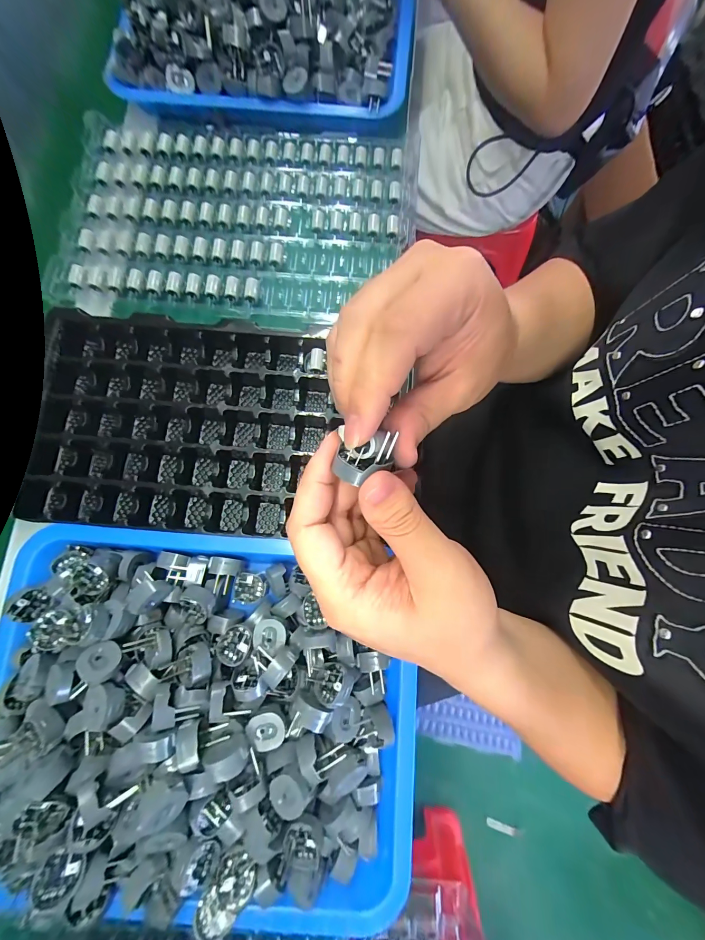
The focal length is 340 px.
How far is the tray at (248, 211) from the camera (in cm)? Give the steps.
Edges: (65, 213), (407, 245)
Physical size: about 35.7 cm
Apparent size = sqrt((407 - 65)^2 + (245 - 213)^2) = 343 px
Depth = focal length * physical size / apparent size = 340 * 35.7 / 343 = 35.4 cm
